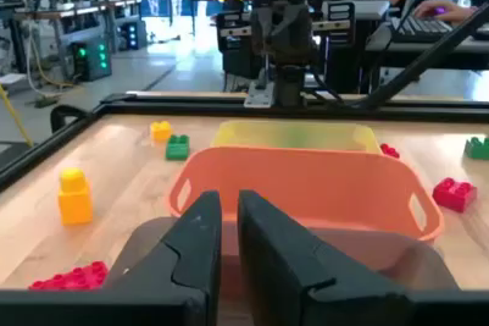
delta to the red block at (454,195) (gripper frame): 27.2 cm to the right, 14.0 cm down, 28.7 cm forward
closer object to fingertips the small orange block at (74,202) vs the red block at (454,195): the small orange block
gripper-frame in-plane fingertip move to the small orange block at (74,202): 13.9 cm to the left, 14.5 cm down
